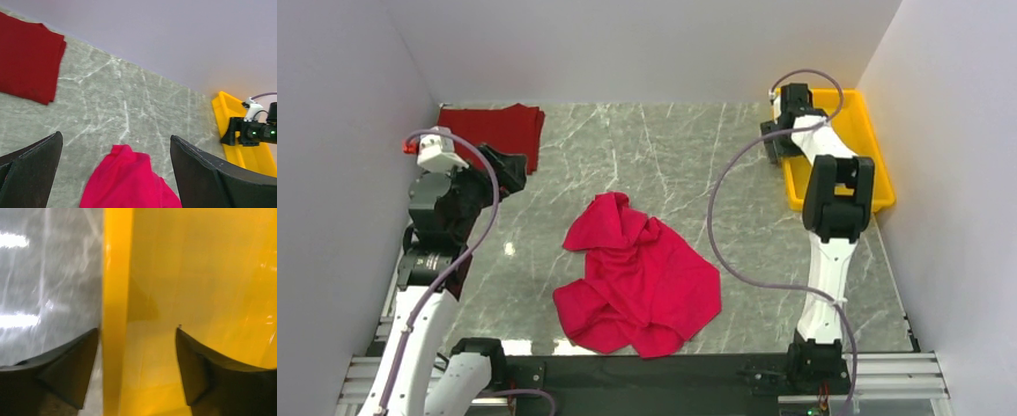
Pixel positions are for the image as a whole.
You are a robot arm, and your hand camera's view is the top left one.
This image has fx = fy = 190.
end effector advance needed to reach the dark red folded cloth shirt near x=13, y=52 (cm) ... 28.9
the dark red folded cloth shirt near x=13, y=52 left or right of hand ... left
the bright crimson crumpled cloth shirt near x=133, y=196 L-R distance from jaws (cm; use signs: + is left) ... -2.6
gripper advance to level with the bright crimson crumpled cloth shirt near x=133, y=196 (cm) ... 3.2
